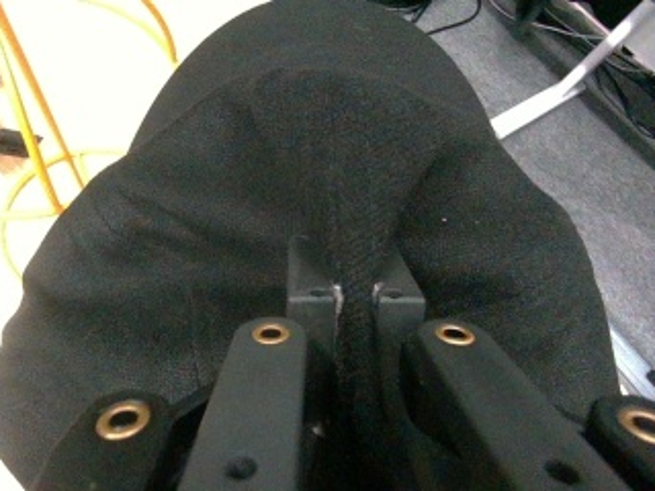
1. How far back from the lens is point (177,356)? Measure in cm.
11.1
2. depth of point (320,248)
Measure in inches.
3.9
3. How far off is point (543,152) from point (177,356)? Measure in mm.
1584
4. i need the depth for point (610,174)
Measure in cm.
152.3
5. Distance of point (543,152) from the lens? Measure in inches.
58.3
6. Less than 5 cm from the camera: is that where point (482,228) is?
No.
